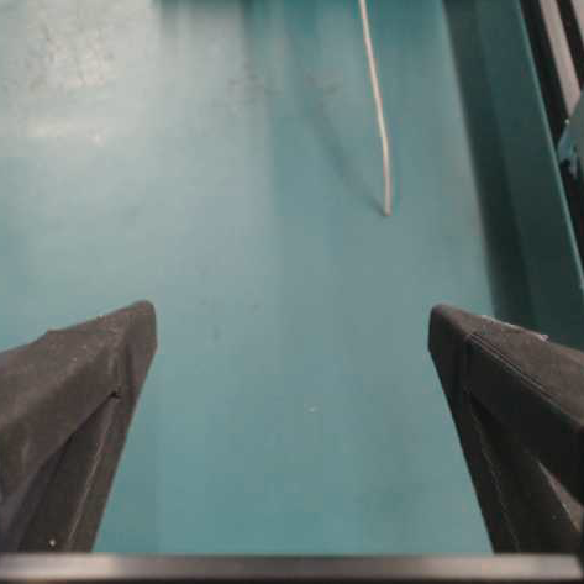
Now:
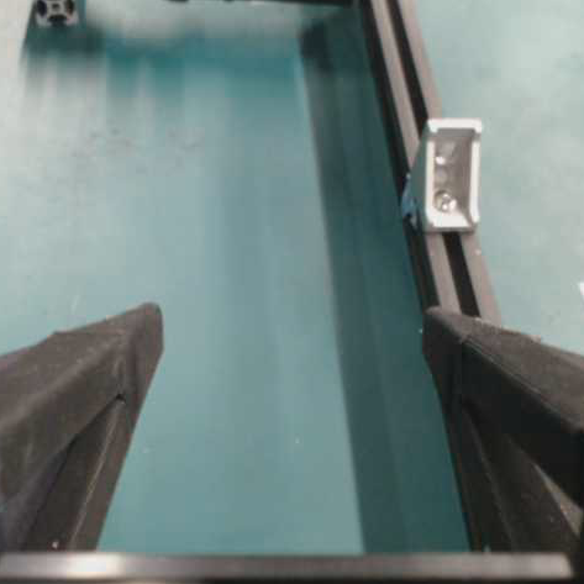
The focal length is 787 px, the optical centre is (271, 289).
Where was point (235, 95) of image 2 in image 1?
[372, 30]
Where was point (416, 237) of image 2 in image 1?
[577, 189]
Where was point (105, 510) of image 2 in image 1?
on the gripper
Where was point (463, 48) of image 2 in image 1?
out of view
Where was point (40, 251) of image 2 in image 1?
[189, 208]
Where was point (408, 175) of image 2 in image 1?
[566, 121]
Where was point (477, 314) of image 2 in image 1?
out of view
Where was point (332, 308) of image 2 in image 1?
[484, 261]
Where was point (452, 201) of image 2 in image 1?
out of view
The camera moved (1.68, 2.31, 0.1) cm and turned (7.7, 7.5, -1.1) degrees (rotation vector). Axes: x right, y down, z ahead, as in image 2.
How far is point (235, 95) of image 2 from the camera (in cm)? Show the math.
Match in image 1: (372, 30)
Lens distortion: small
Without the rotation = (372, 30) rotated by (-7.7, -7.5, 1.1) degrees = (270, 146)
Shift in y = 146 - 95 = 51 px
Pixels from centre = 146 - 289 = -143 px
Depth = (focal length * move down - pixels from centre * move ahead) / shift = (787 * 2.31 - (-143) * 0.1) / 51 = (1817.97 - (-14.3)) / 51 = 1832.27 / 51 = 35.9 cm
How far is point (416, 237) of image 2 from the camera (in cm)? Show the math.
Match in image 1: (577, 189)
Lens distortion: small
Without the rotation = (577, 189) rotated by (-7.7, -7.5, 1.1) degrees = (462, 302)
Shift in y = 302 - 237 = 65 px
Pixels from centre = 302 - 289 = 13 px
Depth = (focal length * move down - pixels from centre * move ahead) / shift = (787 * 2.31 - 13 * 0.1) / 65 = (1817.97 - 1.3) / 65 = 1816.67 / 65 = 27.9 cm
